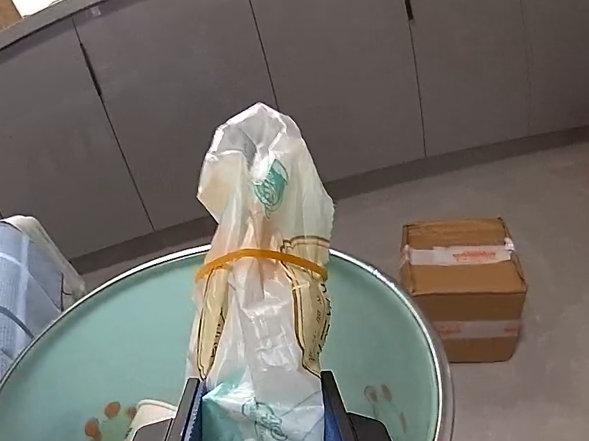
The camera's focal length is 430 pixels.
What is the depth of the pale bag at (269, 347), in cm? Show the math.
Real size ~ 3.7 cm
Edge pixels: (195, 352), (323, 345)
Size in the image = sqrt((323 - 195)**2 + (352 - 345)**2) = 128 px
Depth = focal length * real size / size in the image = 430 * 3.7 / 128 = 12.4 cm
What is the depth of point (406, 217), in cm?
111.9
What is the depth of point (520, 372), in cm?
65.1
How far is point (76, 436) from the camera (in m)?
0.240
